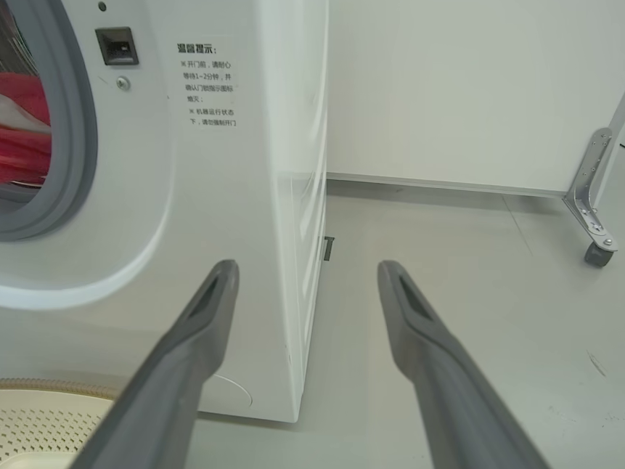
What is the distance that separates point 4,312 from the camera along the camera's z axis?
1.148 feet

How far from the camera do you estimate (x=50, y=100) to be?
0.218 m

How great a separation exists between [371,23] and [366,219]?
39.8 centimetres

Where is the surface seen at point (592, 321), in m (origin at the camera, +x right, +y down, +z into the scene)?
(0.471, 0.146, 0.621)

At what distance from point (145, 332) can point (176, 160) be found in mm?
205

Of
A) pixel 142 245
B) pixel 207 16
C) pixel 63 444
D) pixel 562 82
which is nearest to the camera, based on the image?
pixel 207 16

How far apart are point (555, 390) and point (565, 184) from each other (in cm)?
47.5

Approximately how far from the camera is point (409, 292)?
0.318 feet

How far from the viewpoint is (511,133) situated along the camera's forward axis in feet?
2.438

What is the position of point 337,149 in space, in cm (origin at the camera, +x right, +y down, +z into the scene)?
(5.3, -19.4, 82.0)

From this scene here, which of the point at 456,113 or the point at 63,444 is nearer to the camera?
the point at 63,444

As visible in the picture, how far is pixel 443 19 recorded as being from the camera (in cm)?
62.6

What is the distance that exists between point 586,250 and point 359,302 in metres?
0.508

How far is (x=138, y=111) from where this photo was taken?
22.1 cm

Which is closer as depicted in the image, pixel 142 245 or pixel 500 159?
pixel 142 245

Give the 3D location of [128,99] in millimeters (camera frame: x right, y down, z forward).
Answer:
(-115, -85, 216)

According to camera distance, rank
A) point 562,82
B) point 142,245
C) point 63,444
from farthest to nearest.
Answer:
1. point 562,82
2. point 63,444
3. point 142,245

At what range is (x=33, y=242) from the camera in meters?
0.309

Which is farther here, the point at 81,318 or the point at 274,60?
the point at 81,318

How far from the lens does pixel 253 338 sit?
0.331m

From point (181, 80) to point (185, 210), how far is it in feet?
0.290

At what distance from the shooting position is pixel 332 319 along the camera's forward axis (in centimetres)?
61.4

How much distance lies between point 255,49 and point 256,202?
92 mm
